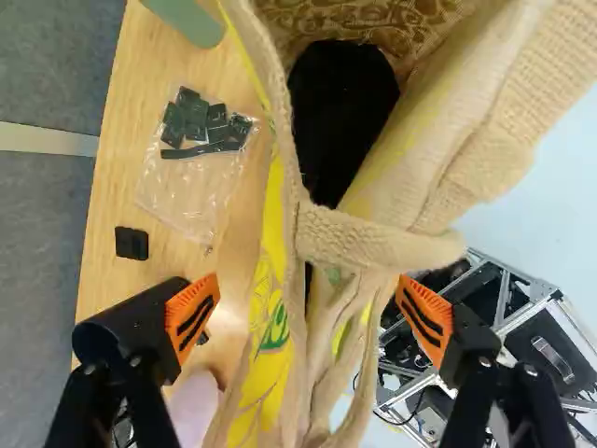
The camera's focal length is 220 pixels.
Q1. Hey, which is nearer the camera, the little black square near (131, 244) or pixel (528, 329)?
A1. The little black square near (131, 244)

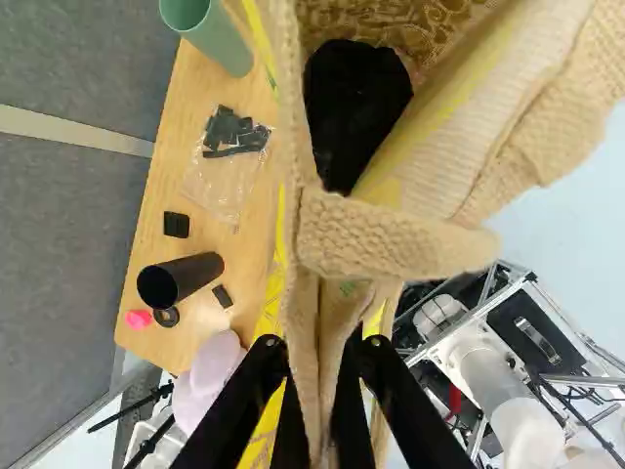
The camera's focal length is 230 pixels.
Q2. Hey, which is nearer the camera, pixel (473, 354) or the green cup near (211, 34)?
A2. The green cup near (211, 34)

